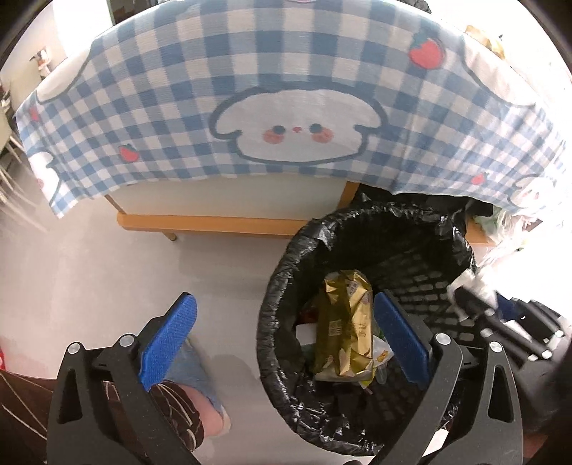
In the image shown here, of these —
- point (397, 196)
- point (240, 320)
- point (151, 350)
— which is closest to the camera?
point (151, 350)

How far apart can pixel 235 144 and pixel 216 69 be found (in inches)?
2.64

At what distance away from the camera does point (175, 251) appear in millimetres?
489

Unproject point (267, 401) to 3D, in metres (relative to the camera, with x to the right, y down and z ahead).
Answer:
(-0.035, 0.344, 0.358)

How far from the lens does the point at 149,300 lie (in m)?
0.437

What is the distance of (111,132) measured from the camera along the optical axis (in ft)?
0.436

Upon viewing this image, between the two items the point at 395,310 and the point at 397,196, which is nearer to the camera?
the point at 395,310

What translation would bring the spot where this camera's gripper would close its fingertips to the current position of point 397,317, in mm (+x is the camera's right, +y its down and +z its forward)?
(50, 2, -48)

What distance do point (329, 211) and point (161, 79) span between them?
259 mm

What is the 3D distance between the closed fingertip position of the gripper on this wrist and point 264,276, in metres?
0.349

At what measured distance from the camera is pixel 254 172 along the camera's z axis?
0.196 m

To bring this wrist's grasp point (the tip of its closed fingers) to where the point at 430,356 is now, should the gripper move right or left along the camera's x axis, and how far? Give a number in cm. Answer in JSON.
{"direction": "right", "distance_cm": 5.3}

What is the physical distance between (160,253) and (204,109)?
457 mm

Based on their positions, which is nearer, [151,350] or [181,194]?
[151,350]

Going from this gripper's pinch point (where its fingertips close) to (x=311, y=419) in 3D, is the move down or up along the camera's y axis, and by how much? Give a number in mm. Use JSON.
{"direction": "down", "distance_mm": 130}

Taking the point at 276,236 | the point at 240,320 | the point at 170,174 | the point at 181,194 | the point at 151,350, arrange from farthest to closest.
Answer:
the point at 240,320
the point at 276,236
the point at 181,194
the point at 170,174
the point at 151,350

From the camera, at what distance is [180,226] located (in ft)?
1.083

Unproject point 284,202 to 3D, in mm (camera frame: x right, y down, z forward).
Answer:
(1, -43, 290)

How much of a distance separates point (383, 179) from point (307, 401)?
0.720ft

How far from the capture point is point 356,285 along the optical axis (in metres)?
0.300

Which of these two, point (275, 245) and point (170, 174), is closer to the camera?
point (170, 174)

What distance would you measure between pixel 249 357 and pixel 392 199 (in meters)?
0.390

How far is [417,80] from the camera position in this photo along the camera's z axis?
9.3 cm

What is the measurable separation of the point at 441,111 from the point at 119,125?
0.822 feet

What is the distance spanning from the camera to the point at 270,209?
306 mm

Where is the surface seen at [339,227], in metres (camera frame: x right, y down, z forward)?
(0.057, -0.008, 0.223)

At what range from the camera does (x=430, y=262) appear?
0.842 ft
